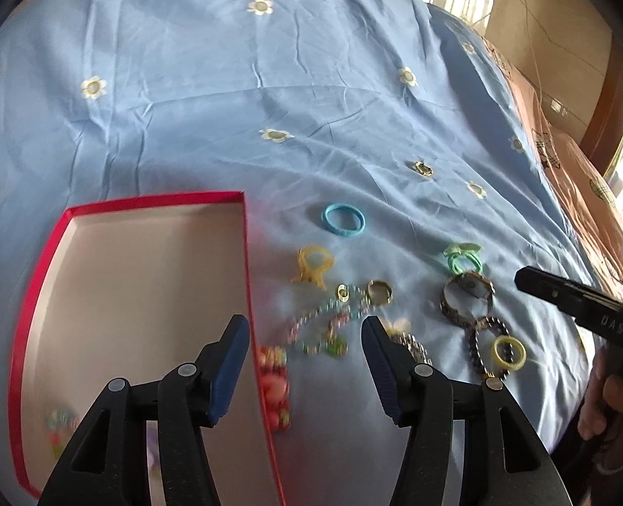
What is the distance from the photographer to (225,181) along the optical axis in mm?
256

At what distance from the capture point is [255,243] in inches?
8.91

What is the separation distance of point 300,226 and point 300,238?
0.01 metres

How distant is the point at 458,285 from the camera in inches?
8.82

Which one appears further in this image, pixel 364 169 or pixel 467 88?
pixel 467 88

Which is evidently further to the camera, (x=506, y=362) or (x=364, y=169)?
(x=364, y=169)

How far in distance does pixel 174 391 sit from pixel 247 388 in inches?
3.74

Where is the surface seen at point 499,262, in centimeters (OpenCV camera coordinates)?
(22.9, 1.1, 24.8)

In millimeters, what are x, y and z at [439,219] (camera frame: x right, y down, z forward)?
(154, -41, 279)

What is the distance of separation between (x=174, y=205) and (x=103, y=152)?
22.3cm

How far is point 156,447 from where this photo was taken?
0.340 feet

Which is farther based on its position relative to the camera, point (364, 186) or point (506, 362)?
point (364, 186)

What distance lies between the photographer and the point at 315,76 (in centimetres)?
37.6

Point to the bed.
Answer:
(275, 88)

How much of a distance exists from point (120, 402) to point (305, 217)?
0.22 meters

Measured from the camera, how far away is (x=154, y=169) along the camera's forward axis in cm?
25.6

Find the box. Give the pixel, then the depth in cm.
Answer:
(242, 274), 20.0 cm

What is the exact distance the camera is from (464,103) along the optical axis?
466 mm

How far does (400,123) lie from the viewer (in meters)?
0.42
